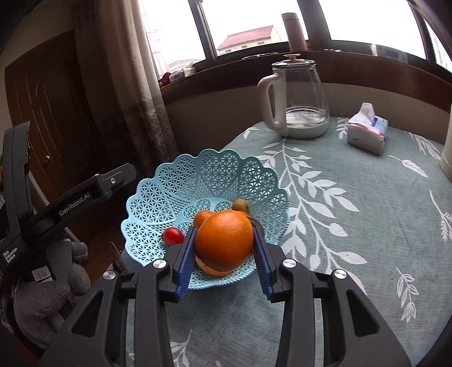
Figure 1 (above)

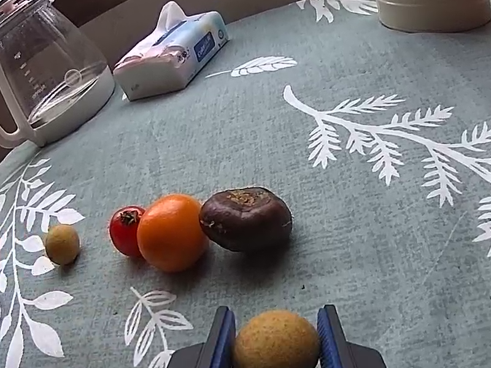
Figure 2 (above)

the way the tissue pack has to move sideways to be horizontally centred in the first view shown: left.
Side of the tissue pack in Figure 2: left.
